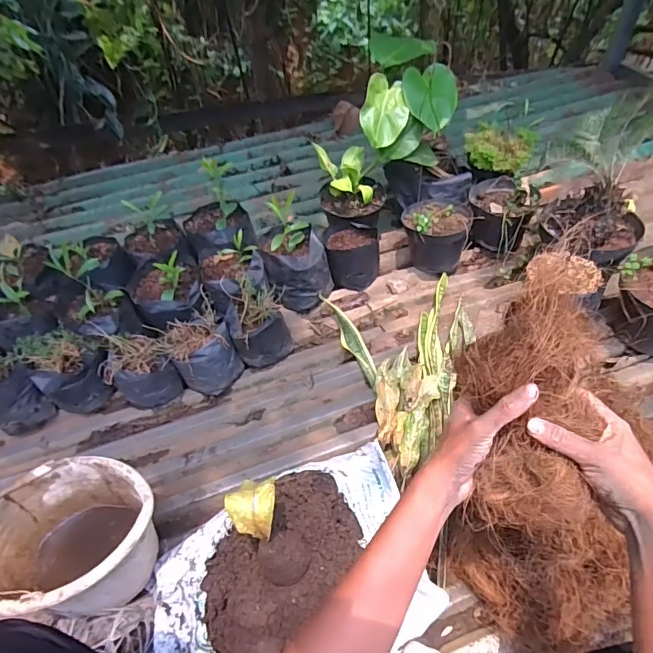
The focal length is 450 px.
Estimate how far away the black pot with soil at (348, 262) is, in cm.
114.2
